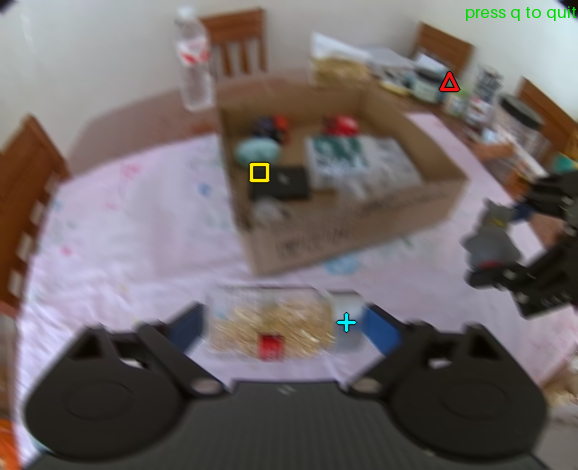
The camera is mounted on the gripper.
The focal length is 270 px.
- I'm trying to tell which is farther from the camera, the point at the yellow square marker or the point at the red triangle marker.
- the point at the red triangle marker
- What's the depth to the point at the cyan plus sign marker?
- 0.130 metres
